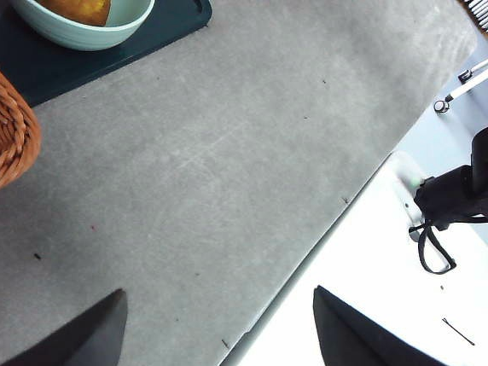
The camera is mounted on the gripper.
The side offset from the fingertips to the bowl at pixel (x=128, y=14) works out to 8 cm left.
The side offset from the fingertips to the black tray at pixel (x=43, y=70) works out to 15 cm left.
Looking through the camera, the bowl is about 34 cm away.
Going by the hand-eye camera, the hand must shift toward the black tray up.
In the camera picture, the jaws need to travel toward the bowl by going up.
